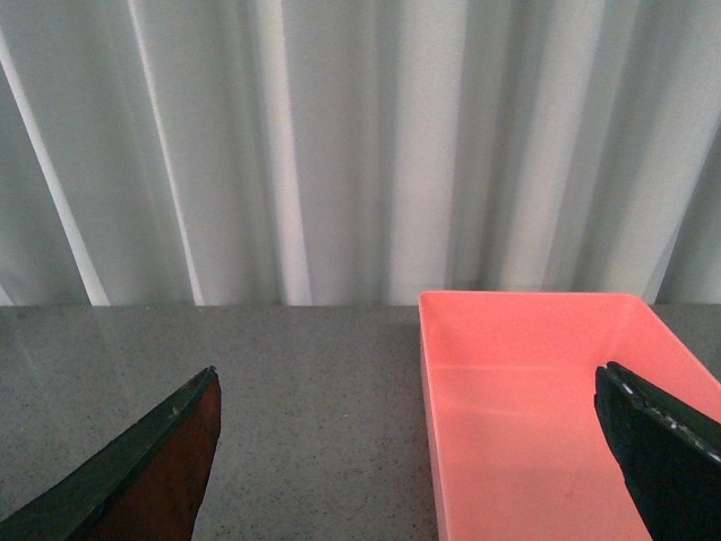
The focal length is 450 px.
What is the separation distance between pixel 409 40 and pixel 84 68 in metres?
0.391

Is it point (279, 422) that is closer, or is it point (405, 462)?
point (405, 462)

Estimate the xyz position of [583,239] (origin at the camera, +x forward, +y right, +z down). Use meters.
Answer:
(0.662, 0.329, -0.046)

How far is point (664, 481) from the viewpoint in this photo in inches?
3.12

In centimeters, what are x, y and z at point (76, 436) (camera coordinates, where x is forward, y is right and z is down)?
(46.2, -29.5, 17.3)

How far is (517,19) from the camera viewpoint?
0.510 metres

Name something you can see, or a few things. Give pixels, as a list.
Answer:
- bin [542,408]

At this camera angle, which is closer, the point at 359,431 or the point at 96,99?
the point at 359,431

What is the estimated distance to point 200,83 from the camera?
21.51 inches

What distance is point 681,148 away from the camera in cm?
53.8

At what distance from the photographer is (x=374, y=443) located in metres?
0.452

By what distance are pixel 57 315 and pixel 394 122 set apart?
0.559 meters

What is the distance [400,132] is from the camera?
1.837 ft

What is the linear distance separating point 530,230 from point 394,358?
0.819ft

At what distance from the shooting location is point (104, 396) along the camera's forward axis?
51.3 cm

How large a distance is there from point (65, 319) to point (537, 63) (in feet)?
2.350

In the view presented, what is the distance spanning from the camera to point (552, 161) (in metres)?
0.549

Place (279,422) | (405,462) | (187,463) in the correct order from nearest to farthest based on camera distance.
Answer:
(187,463) < (405,462) < (279,422)
